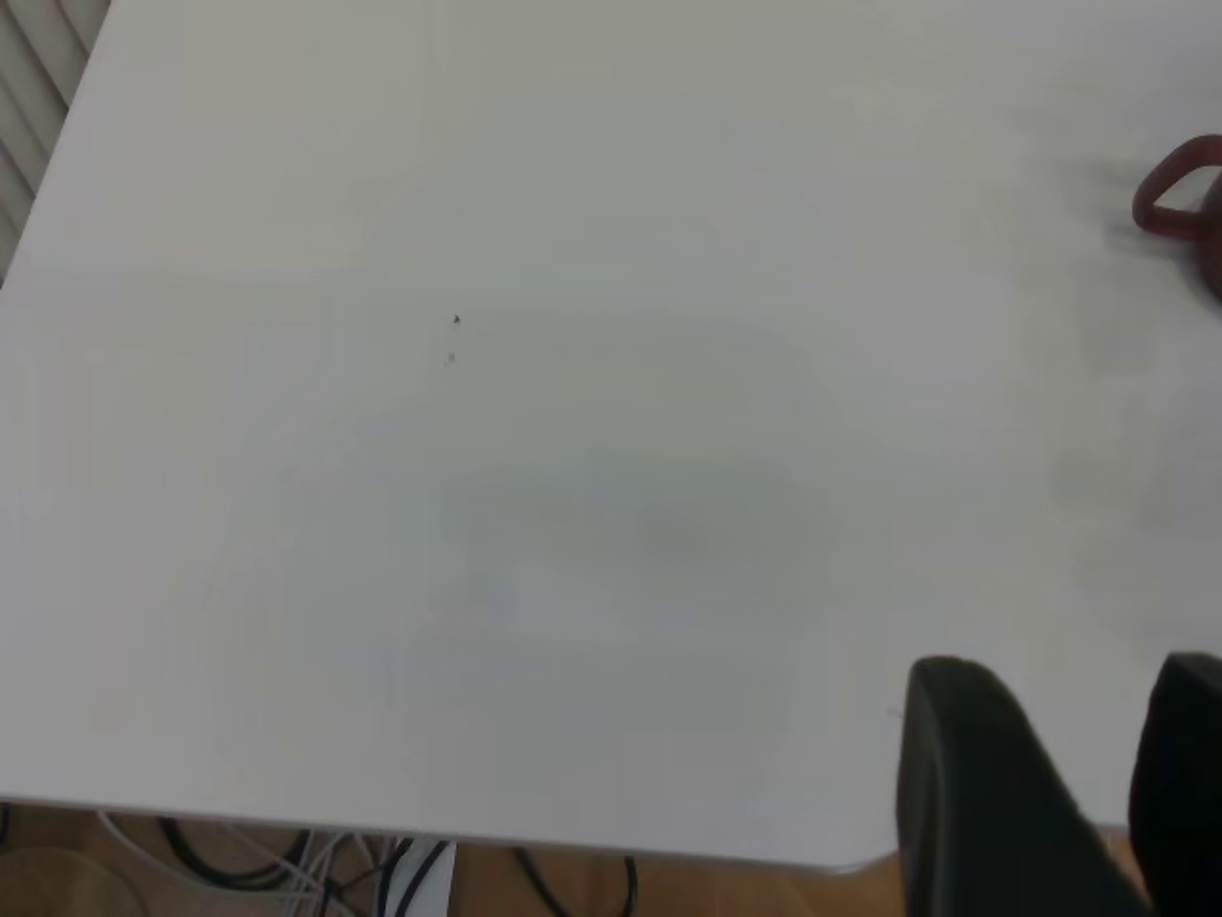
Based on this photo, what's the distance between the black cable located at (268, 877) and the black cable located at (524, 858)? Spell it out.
thirty centimetres
